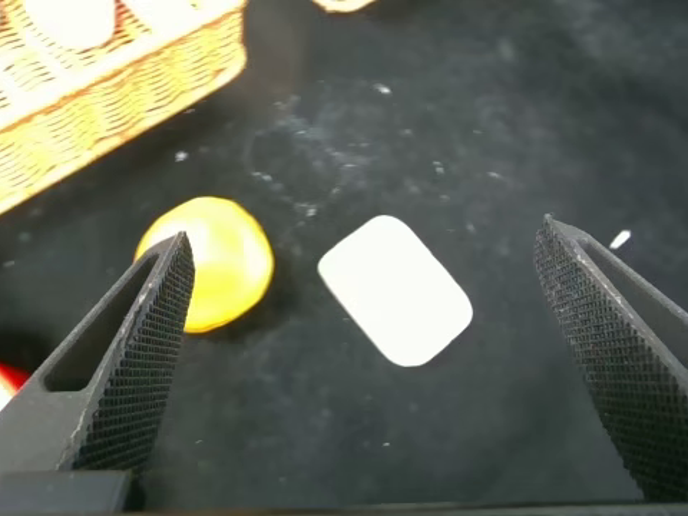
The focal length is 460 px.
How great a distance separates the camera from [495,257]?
0.321 metres

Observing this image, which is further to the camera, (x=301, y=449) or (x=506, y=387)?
(x=506, y=387)

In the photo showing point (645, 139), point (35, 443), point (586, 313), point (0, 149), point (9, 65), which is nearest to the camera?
point (35, 443)

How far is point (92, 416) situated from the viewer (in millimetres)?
69

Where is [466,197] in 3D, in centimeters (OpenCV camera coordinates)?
(8.7, -4.3, 33.3)

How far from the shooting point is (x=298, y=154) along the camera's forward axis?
1.036 feet

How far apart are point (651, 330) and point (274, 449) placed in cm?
21.1

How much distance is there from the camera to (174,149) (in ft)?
0.975

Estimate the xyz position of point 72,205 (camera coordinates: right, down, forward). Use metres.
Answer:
(-0.163, -0.031, 0.271)

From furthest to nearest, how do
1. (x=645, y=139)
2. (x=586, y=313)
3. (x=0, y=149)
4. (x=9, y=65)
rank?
(x=645, y=139)
(x=9, y=65)
(x=0, y=149)
(x=586, y=313)

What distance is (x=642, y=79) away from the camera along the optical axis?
16.28 inches

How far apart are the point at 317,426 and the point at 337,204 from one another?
140 millimetres

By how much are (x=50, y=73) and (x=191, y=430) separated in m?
0.239

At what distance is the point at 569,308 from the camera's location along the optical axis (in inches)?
4.16

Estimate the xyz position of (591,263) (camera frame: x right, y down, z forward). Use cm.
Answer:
(5.2, 0.1, 9.9)

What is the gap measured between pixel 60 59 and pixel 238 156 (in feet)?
0.428

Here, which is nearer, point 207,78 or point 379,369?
point 379,369

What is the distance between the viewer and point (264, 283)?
0.248 m

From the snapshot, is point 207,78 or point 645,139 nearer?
point 207,78

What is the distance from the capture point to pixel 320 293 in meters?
0.286

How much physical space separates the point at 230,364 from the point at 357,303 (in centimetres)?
8.3

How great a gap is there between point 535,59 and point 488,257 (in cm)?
19.5

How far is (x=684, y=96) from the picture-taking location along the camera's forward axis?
1.365 feet
